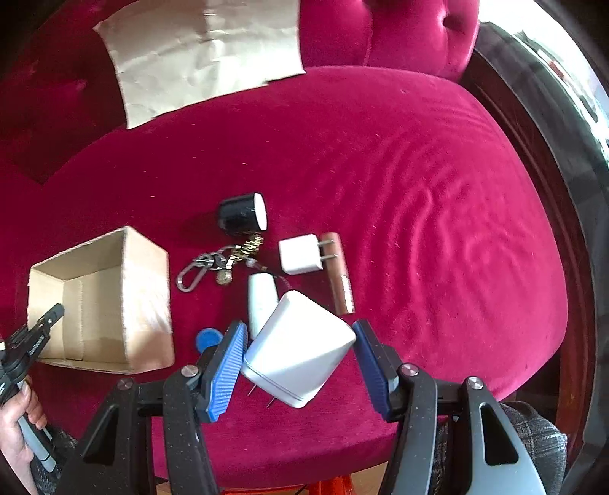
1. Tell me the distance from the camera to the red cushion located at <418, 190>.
21.5 centimeters
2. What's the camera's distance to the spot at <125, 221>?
20.6 centimeters
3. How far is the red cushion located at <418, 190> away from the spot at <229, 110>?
24.0 centimeters
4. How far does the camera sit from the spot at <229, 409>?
16.7 centimeters
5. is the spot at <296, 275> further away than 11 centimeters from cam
yes
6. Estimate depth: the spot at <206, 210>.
20.7 centimeters
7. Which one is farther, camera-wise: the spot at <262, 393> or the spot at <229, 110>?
the spot at <229, 110>
